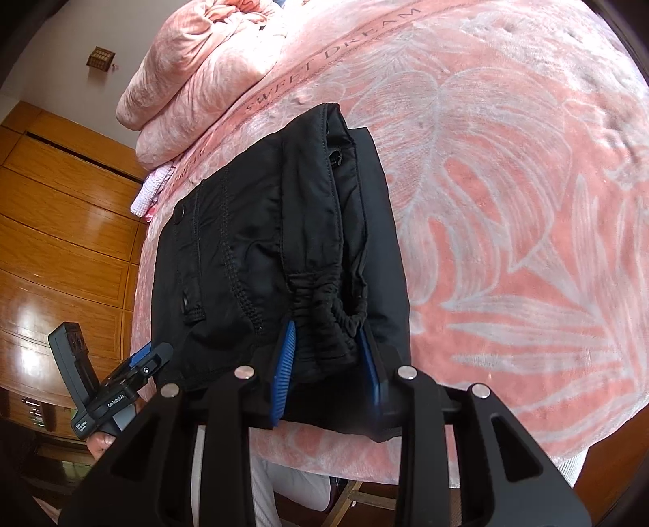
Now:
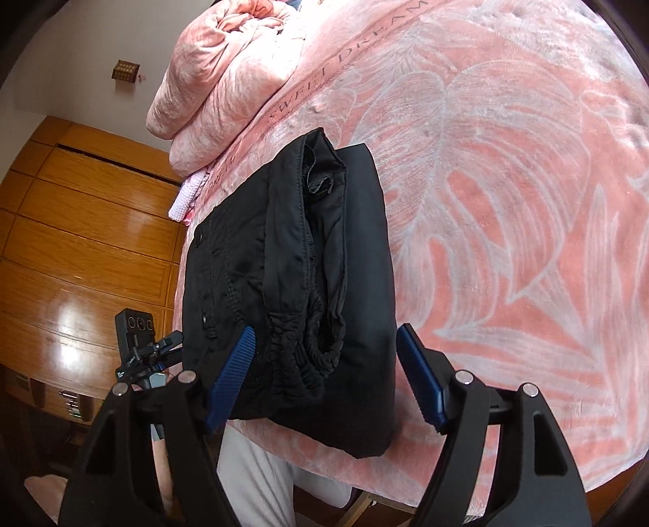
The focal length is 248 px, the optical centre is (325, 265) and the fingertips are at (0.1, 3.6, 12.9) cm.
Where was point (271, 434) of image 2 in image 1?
[259, 435]
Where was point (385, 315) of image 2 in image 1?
[399, 286]
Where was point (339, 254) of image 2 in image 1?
[360, 219]
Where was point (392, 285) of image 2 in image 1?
[400, 258]
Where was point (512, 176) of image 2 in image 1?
[505, 165]
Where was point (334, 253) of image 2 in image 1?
[354, 218]
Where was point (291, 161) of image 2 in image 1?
[315, 122]
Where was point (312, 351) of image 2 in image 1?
[339, 313]
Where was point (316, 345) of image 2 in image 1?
[341, 307]
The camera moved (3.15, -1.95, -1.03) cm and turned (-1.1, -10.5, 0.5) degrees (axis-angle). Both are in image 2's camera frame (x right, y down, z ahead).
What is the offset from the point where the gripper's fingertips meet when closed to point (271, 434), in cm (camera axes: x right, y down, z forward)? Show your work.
In image 1: (259, 435)
Lens distortion: large, but it mostly cancels out here
With the camera's turn undone = (259, 435) rotated by (1.1, 10.5, -0.5) degrees = (308, 423)
Shift in x = 308 - 271 = 37 px
Pixels from centre = 308 - 325 = -17 px
Depth = (focal length * move right - pixels from centre * move ahead) / shift = (248 * 3.15 - (-17) * (-1.03)) / 37 = (781.2 - 17.51) / 37 = 763.69 / 37 = 20.6 cm
Right of the camera: about -5.6 cm
Down from the camera: about 17.3 cm
Offset = (right, down, depth) - fingertips = (-5.6, 17.3, 20.6) - (0.1, 3.6, 12.9) = (-5.7, 13.7, 7.7) cm
Would the fingertips close on that exact spot? no
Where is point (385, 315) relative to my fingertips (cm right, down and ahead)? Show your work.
In image 1: (399, 286)
Lens distortion: small
With the camera's turn undone = (399, 286) rotated by (1.1, 10.5, -0.5) degrees = (452, 282)
Shift in x = 452 - 385 = 67 px
Pixels from centre = 452 - 325 = 127 px
Depth = (focal length * move right - pixels from centre * move ahead) / shift = (248 * 3.15 - 127 * (-1.03)) / 67 = (781.2 - (-130.81)) / 67 = 912.01 / 67 = 13.6 cm
Right of the camera: about 3.4 cm
Down from the camera: about 2.9 cm
Offset = (right, down, depth) - fingertips = (3.4, 2.9, 13.6) - (0.1, 3.6, 12.9) = (3.3, -0.7, 0.7) cm
Would the fingertips close on that exact spot? maybe
